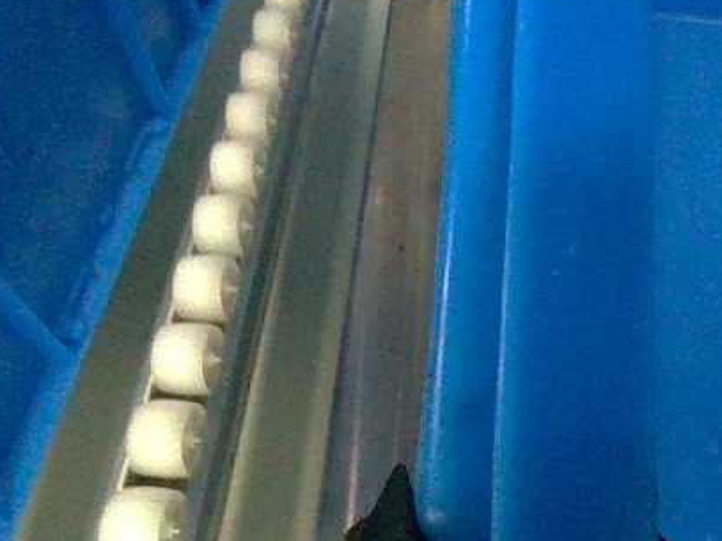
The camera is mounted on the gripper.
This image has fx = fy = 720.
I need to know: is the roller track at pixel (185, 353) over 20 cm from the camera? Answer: Yes.
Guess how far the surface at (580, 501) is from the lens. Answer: 6.1 cm.
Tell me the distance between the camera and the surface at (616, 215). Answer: 6.7 cm.
